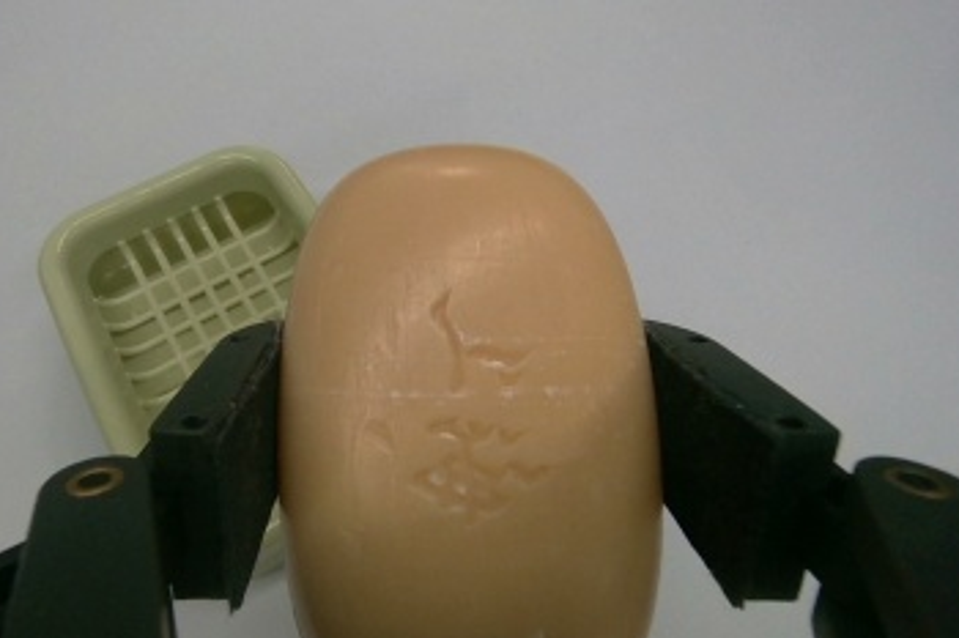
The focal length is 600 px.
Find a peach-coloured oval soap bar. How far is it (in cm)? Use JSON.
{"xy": [472, 447], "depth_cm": 7.3}
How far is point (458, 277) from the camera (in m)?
0.08
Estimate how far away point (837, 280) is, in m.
0.22
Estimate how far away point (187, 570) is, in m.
0.07
